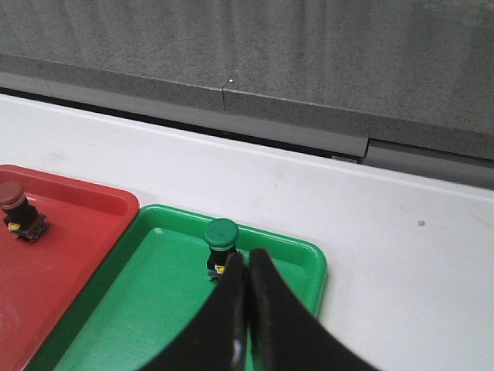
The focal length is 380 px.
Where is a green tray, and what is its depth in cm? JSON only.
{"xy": [127, 320], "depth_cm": 41.2}
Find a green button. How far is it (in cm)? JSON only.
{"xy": [221, 231], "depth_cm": 39.8}
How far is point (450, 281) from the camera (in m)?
0.439
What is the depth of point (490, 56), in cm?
62.6
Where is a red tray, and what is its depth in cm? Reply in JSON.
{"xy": [45, 272], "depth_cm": 45.8}
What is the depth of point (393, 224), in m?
0.499
